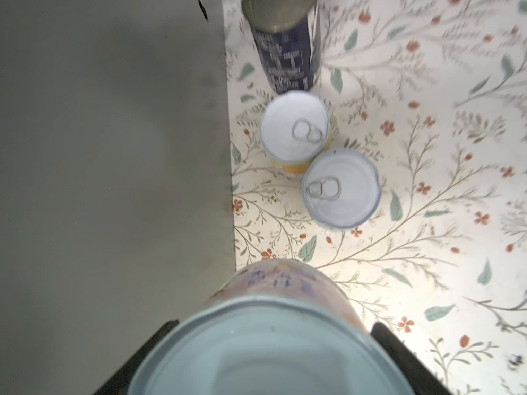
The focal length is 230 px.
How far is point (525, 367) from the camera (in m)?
0.224
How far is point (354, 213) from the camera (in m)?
0.222
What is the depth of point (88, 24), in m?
0.131
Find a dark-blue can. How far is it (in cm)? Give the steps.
Position in the image: (285, 47)
Endpoints: (255, 47), (319, 41)
Apparent size = sqrt((319 - 255)^2 + (47 - 41)^2) = 64 px
True size: about 6.9 cm
Depth = focal length * true size / apparent size = 230 * 6.9 / 64 = 24.8 cm
